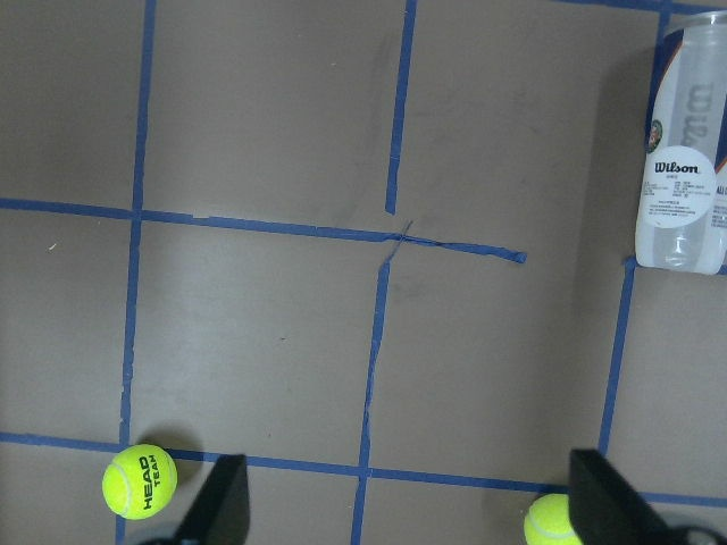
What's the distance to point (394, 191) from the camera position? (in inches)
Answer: 20.0 inches.
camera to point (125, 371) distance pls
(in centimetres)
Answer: 52.7 centimetres.
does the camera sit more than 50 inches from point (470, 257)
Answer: No.
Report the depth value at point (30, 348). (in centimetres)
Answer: 52.5 centimetres.
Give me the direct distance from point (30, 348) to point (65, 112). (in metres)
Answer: 0.234 metres.
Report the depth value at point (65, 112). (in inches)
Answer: 19.8 inches.
